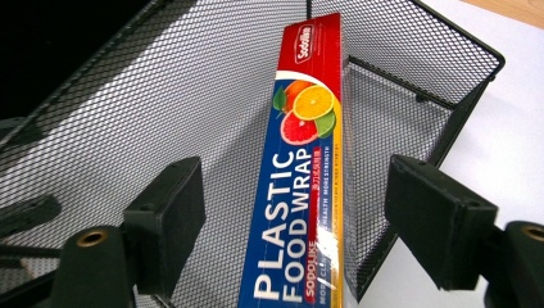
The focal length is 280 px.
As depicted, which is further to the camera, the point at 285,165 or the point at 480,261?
the point at 285,165

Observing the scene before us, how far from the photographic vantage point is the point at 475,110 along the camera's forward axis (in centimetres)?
27.1

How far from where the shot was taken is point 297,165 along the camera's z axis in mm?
170

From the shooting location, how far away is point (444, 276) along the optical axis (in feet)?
0.230

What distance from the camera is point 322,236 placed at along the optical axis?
14.2 centimetres

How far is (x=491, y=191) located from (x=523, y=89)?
119mm

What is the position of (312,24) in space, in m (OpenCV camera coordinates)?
(0.036, -0.116, 0.247)

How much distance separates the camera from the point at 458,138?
10.32 inches

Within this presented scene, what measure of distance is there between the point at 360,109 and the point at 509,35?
0.190 m

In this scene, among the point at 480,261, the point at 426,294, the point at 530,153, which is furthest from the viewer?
the point at 530,153

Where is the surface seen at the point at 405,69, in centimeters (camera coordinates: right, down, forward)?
(12.5, -7.8, 25.9)

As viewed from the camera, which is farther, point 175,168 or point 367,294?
point 367,294

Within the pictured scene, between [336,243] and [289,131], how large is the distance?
0.079m

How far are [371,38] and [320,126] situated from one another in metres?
0.132

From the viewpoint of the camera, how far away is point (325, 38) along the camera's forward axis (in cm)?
23.0

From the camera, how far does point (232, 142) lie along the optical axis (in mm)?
292

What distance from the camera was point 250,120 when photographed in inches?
11.79

